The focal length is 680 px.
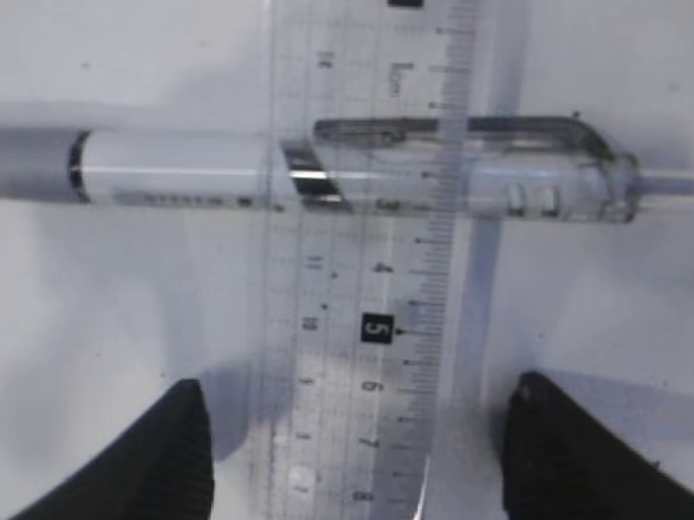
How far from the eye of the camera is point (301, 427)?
117 millimetres

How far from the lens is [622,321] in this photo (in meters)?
0.115

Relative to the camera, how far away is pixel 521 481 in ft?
0.360

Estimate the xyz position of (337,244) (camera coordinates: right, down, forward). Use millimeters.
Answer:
(-1, -2, 106)

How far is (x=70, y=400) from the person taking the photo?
12.8 centimetres

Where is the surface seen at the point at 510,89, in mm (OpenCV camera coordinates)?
(26, -27, 107)

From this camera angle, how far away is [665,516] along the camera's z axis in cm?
7.5

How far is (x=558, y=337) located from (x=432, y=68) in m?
0.050

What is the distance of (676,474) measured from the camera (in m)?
0.121

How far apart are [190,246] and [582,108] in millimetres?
68

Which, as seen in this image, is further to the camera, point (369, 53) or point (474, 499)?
point (474, 499)

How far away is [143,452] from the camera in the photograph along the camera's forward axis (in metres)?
0.091

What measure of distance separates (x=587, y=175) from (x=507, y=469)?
0.052 m

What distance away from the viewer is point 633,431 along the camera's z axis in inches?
4.71

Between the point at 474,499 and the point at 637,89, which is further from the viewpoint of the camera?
the point at 474,499

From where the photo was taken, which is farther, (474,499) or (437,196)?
(474,499)

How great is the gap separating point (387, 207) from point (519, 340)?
3.4 centimetres

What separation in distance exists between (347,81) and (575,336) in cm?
5.7

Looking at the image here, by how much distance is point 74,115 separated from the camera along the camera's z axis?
11.4cm

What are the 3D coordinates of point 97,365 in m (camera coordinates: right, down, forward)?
(-0.045, 0.019, 0.126)

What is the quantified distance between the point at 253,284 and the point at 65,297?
3.4 cm
